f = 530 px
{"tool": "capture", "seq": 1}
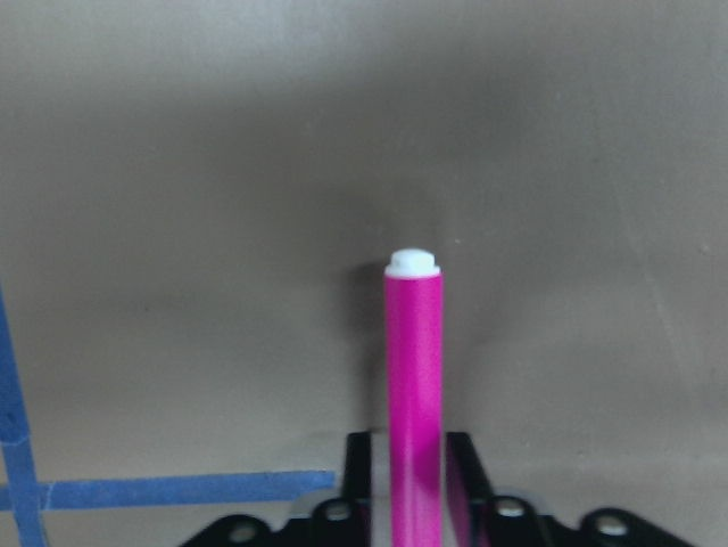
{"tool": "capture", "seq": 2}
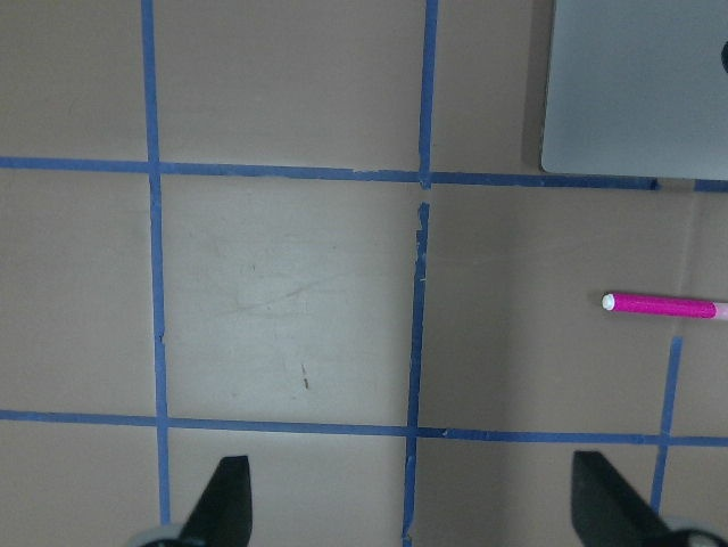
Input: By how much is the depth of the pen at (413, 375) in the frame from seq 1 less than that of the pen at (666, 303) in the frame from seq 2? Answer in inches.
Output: 13.0
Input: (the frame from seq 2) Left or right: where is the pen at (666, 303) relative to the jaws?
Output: right
